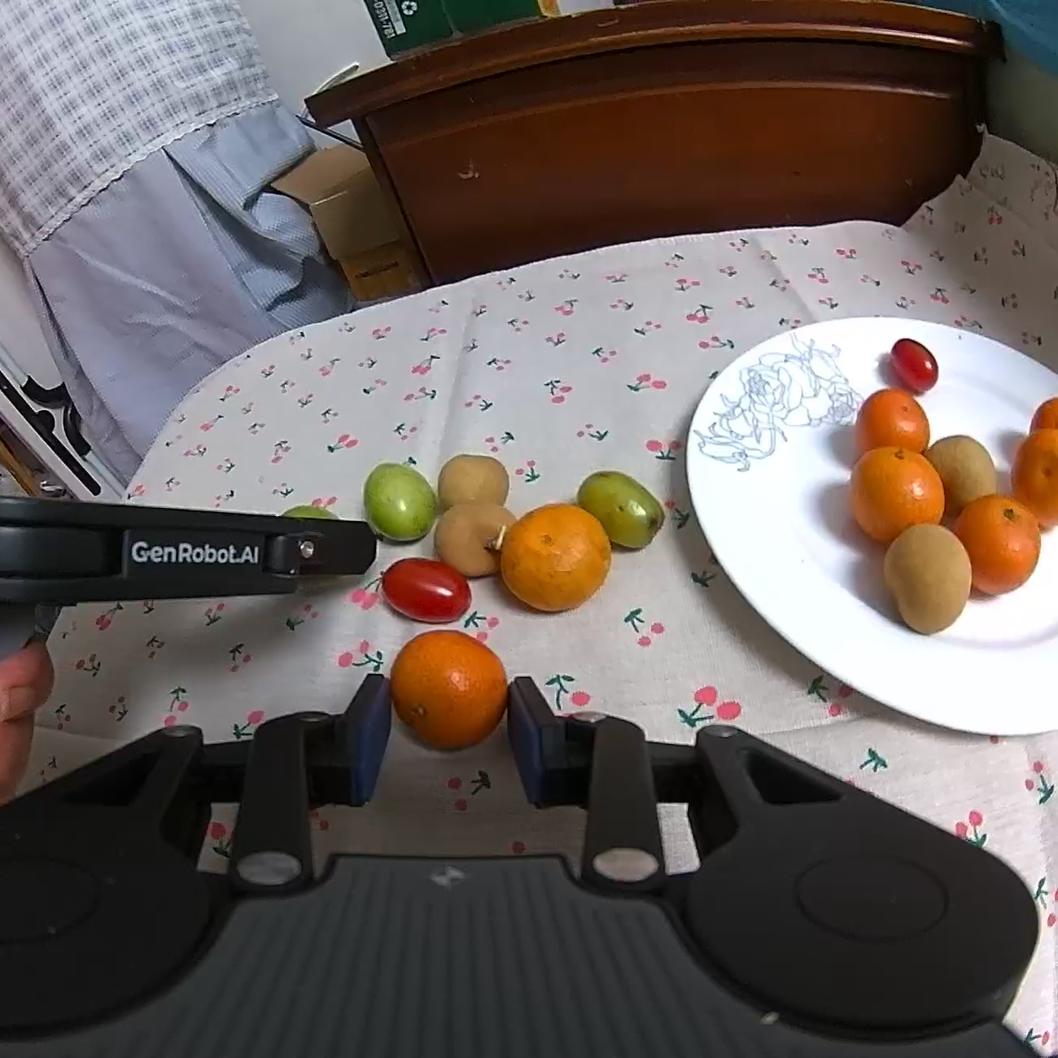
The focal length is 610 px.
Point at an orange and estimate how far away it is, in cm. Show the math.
Location: (447, 681)
Opposite edges: (405, 645), (493, 730)
Apparent size = √((493 − 405)² + (730 − 645)²) = 122 px
Real size ≈ 2.9 cm
Distance = focal length × real size ÷ apparent size = 610 × 2.9 ÷ 122 = 14.5 cm
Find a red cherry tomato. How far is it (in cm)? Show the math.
Location: (424, 589)
Opposite edges: (382, 579), (470, 601)
Apparent size = √((470 − 382)² + (601 − 579)²) = 91 px
Real size ≈ 3.1 cm
Distance = focal length × real size ÷ apparent size = 610 × 3.1 ÷ 91 = 20.8 cm
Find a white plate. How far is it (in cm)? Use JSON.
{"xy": [772, 453], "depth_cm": 19.7}
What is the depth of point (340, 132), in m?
0.716
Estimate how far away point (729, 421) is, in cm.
20.8
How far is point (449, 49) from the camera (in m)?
0.289
